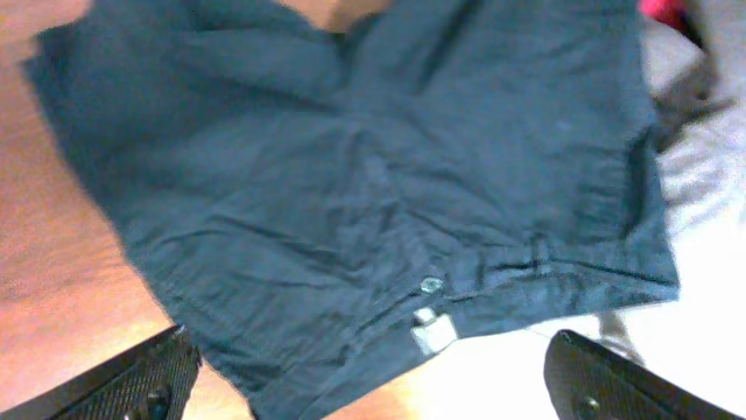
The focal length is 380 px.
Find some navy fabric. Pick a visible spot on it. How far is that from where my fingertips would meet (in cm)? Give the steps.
Where the fingertips would meet: pixel (368, 348), depth ≈ 9.5 cm
Navy fabric: pixel (315, 167), depth ≈ 39.3 cm
Ahead = object depth - fingertip depth = 39.3 - 9.5 = 29.8 cm
Right of the fingertips ≈ -5.6 cm
Down from the fingertips ≈ -7.8 cm
Total distance = sqrt(ahead^2 + right^2 + down^2) = sqrt(29.8^2 + (-5.6)^2 + (-7.8)^2) = 31.3 cm
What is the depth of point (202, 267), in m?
0.393
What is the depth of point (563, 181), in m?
0.372
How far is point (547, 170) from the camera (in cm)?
37.4
